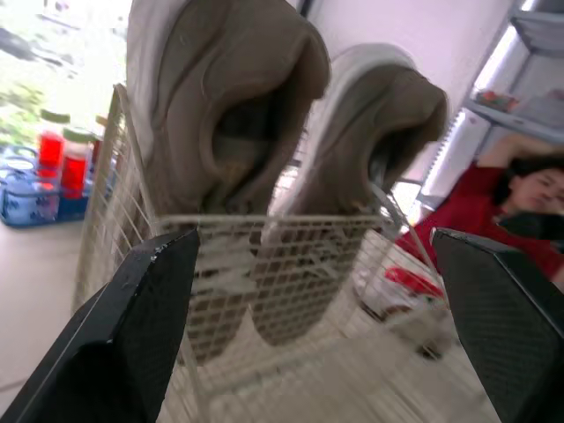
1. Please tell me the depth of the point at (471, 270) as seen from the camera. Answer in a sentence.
Measured from the camera, the point at (471, 270) is 8.2 cm away.
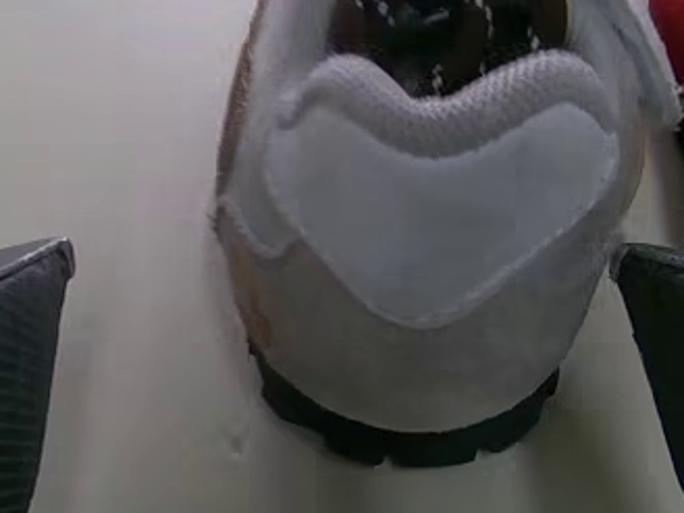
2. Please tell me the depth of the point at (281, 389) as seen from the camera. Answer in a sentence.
Measured from the camera, the point at (281, 389) is 11.9 cm away.
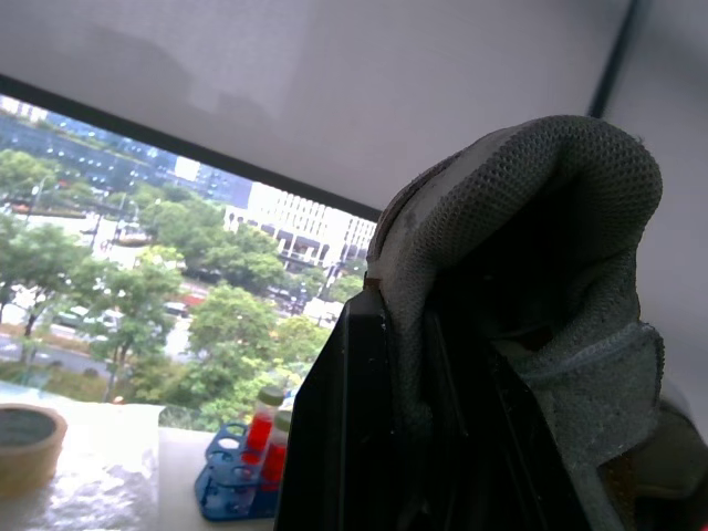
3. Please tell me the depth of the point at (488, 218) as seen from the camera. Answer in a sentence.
Measured from the camera, the point at (488, 218) is 7.2 cm away.
